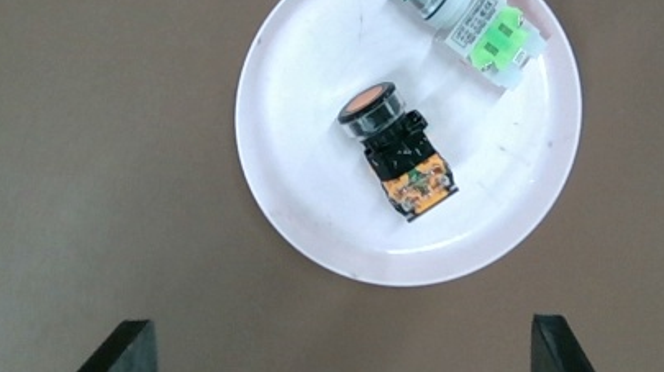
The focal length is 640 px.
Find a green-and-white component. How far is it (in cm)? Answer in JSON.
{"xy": [468, 15], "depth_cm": 31.6}
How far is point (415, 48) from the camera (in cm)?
34.5
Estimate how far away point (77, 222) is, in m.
0.333
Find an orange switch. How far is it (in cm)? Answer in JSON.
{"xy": [399, 153], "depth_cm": 32.4}
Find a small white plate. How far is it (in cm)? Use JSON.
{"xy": [299, 123], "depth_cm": 34.1}
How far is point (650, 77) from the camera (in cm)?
36.7
